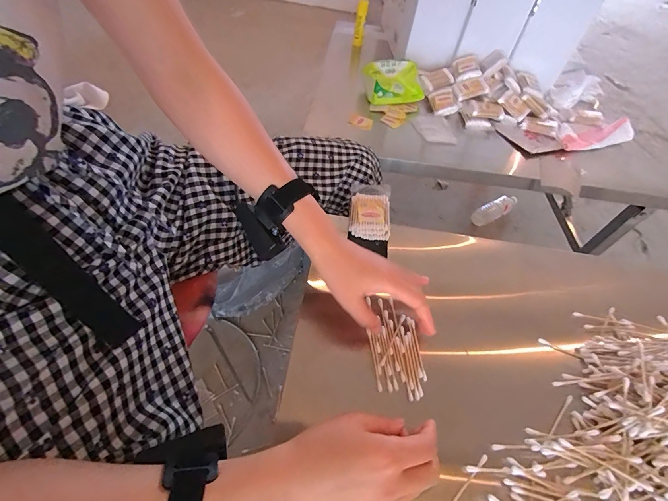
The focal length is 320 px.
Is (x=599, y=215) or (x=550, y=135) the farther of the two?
(x=599, y=215)

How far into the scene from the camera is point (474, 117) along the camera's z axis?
28.55 inches

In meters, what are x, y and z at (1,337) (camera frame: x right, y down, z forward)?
(-0.276, 0.072, 0.263)

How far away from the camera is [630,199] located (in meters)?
0.651

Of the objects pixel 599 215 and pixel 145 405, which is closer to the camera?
pixel 145 405

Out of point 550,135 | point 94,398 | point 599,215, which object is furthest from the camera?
point 599,215

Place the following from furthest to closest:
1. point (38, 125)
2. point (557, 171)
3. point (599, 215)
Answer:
1. point (599, 215)
2. point (557, 171)
3. point (38, 125)

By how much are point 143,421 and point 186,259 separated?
197mm

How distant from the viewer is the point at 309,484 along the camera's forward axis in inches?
9.30

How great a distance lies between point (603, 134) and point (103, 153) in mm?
974

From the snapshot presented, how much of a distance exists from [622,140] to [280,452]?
0.965 m

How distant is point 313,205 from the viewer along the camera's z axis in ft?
1.116

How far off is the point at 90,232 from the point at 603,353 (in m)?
0.580

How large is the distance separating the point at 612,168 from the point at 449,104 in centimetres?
38.4

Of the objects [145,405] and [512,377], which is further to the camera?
[512,377]

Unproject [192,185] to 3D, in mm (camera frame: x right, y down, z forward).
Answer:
(-190, -87, 425)

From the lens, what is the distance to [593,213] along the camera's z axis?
1287mm

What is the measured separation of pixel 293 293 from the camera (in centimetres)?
94.7

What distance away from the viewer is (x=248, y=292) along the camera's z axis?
848mm

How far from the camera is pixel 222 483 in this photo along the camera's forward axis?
0.221 metres

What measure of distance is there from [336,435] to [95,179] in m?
0.332

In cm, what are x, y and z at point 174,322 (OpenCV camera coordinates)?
(-18.7, 8.5, 37.2)

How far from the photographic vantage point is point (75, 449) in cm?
24.8
